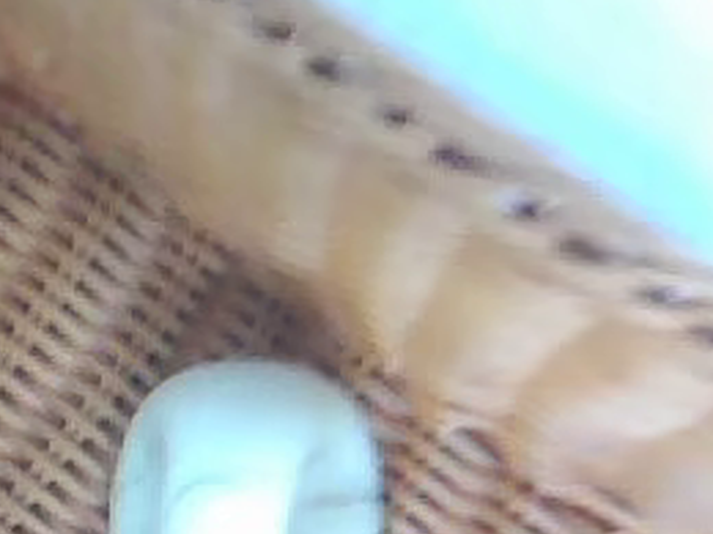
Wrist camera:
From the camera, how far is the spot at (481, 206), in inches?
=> 7.9 in
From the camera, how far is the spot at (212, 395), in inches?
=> 9.9 in
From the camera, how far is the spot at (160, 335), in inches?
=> 10.6 in
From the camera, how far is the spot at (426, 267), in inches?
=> 8.9 in
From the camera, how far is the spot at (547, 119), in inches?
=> 10.9 in
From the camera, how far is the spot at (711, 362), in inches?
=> 7.8 in
